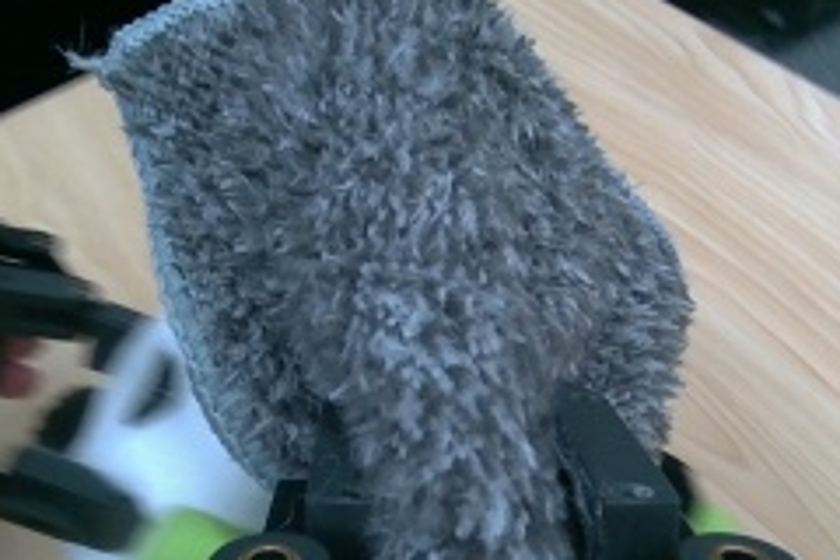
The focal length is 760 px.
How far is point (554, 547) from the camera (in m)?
0.077
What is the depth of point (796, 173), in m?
0.346
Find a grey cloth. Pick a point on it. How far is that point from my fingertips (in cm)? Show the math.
Where the fingertips would meet: at (457, 439), depth ≈ 11.2 cm
Grey cloth: at (428, 327), depth ≈ 8.9 cm
Ahead = object depth - fingertip depth = 8.9 - 11.2 = -2.3 cm
Right of the fingertips ≈ -0.5 cm
Down from the fingertips ≈ -1.4 cm
Total distance = sqrt(ahead^2 + right^2 + down^2) = sqrt((-2.3)^2 + (-0.5)^2 + (-1.4)^2) = 2.7 cm
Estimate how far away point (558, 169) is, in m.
0.114
